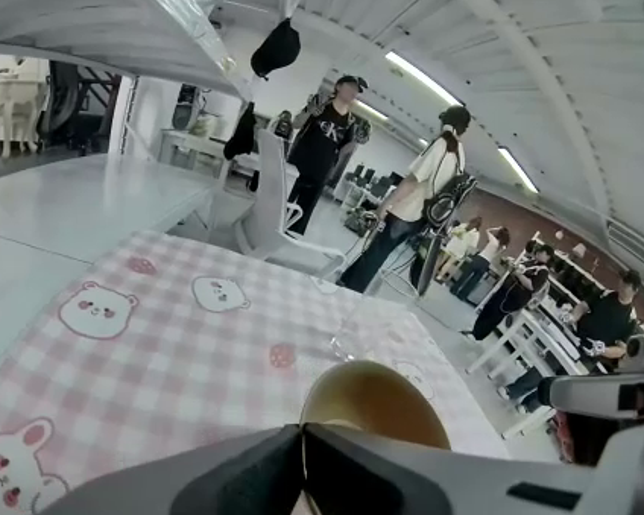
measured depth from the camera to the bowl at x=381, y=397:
14 cm
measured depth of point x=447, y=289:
435 cm
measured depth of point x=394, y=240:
159 cm
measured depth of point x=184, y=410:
15 cm
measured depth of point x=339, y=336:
31 cm
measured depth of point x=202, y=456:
6 cm
